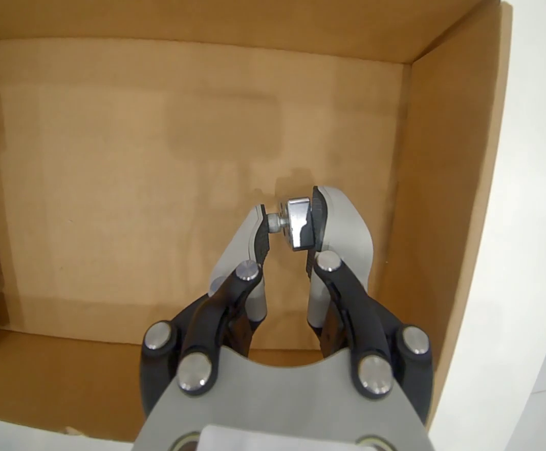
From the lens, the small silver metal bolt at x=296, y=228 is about 11.9 centimeters away.
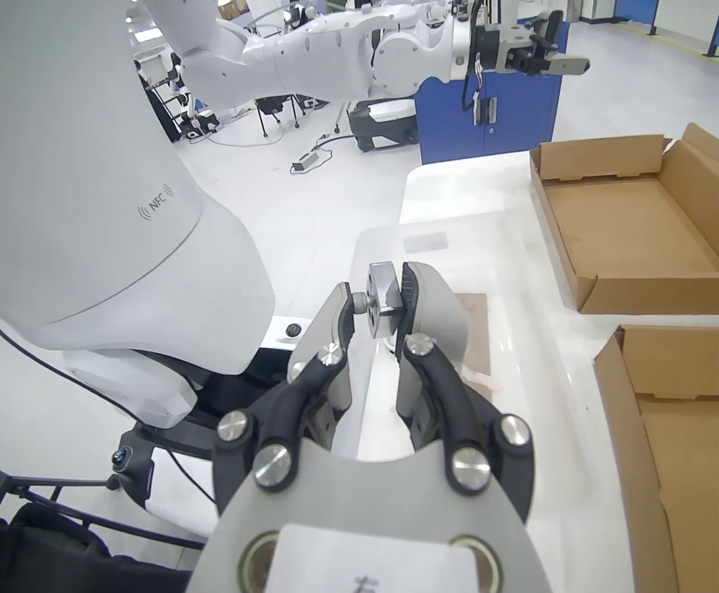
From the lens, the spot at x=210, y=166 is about 325.8 centimeters away.
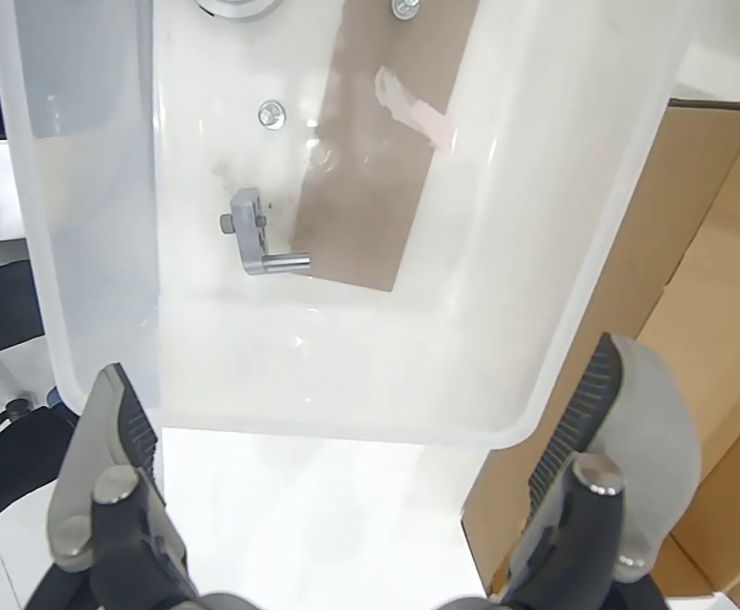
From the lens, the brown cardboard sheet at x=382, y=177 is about 23.8 centimeters away.
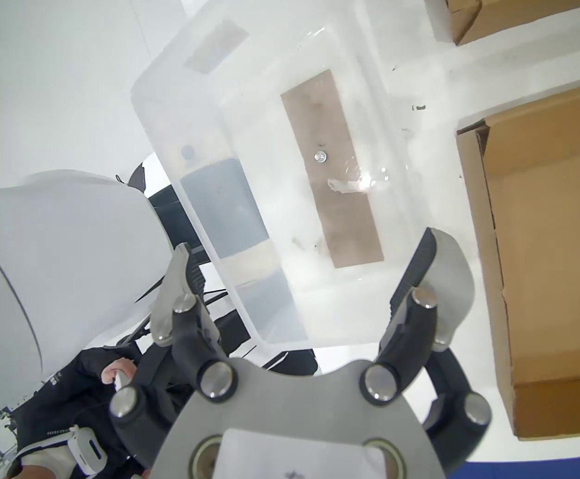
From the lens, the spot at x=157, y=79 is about 18.7 centimeters away.
